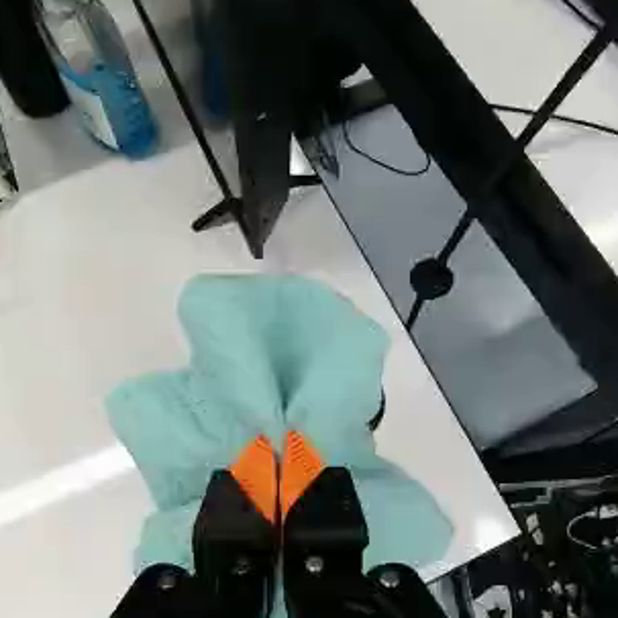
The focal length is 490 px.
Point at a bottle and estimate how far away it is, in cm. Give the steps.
Pixel: (94, 64)
Edges: (49, 42), (109, 16)
Apparent size = sqrt((109 - 49)**2 + (42 - 16)**2) = 65 px
Actual size ~ 6.1 cm
Distance = focal length * actual size / apparent size = 490 * 6.1 / 65 = 46.0 cm
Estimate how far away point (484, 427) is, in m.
1.248
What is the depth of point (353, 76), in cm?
149.4
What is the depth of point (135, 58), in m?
0.609
